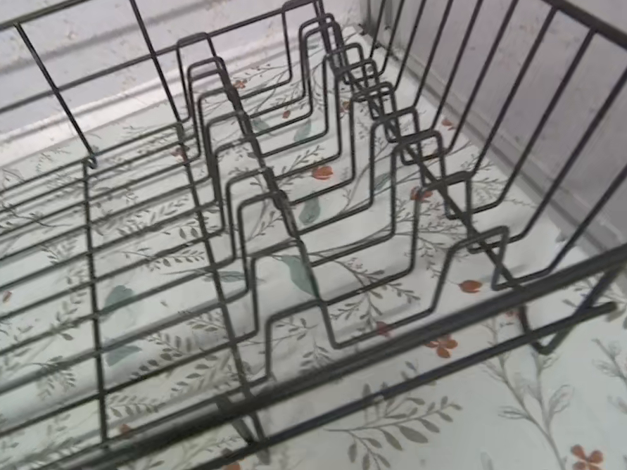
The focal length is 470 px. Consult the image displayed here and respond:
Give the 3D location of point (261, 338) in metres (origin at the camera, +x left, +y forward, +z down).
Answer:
(0.032, 0.280, 0.058)

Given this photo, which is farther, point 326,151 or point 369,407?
point 326,151

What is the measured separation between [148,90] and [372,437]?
0.385 metres

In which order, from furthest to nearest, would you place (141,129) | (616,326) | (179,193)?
1. (141,129)
2. (179,193)
3. (616,326)

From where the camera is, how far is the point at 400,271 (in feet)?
0.974

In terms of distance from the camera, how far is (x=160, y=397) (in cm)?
26.3

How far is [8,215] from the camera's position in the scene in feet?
1.239

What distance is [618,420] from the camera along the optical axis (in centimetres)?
23.3

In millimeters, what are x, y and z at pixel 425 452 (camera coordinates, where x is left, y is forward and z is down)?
(-53, 232, 99)

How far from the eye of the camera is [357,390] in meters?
0.254

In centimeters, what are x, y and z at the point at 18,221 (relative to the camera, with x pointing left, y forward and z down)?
(24.7, 37.1, -1.0)

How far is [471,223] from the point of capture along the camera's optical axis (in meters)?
0.315

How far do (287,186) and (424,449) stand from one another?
19.6 centimetres

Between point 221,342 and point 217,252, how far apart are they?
66mm

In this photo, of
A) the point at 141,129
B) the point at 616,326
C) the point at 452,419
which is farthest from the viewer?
the point at 141,129

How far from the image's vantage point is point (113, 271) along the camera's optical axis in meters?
0.324

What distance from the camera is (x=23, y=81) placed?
0.427 meters

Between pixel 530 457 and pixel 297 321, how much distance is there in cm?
13.3

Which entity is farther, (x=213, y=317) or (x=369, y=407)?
(x=213, y=317)

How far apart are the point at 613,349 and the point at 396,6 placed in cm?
37.4

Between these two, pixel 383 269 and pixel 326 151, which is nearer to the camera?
pixel 383 269

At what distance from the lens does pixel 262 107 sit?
1.385 ft

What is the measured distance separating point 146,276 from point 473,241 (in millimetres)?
216
